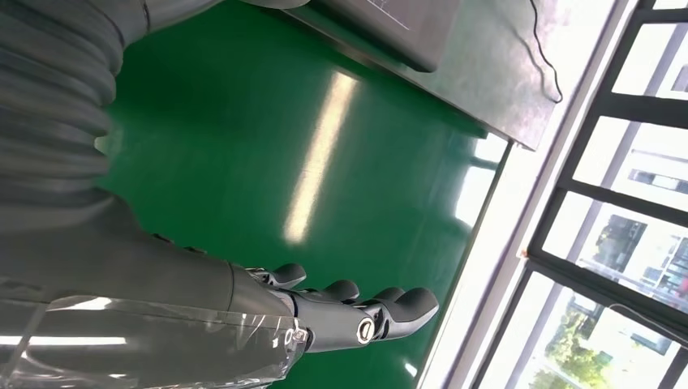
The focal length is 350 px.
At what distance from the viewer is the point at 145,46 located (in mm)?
265

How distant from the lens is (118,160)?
0.277m

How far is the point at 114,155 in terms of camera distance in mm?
275
